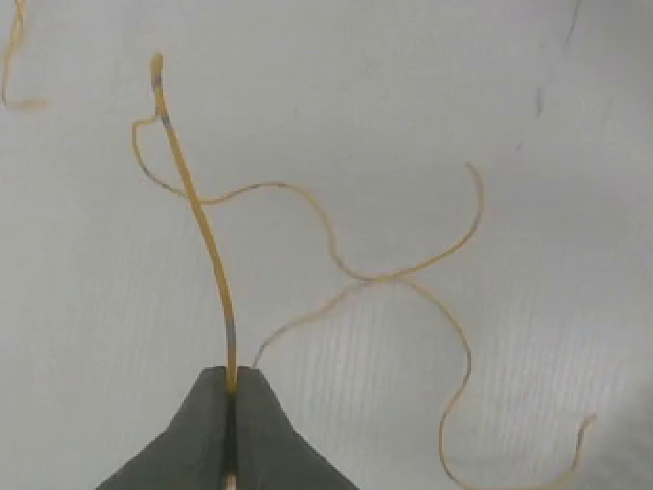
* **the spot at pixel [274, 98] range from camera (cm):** 41.5
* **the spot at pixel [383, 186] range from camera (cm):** 40.3
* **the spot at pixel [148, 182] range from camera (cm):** 41.9
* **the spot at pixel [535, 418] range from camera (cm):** 38.1
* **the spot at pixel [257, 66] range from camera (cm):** 41.8
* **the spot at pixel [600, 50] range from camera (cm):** 39.6
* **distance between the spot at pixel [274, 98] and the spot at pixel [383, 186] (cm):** 7.8
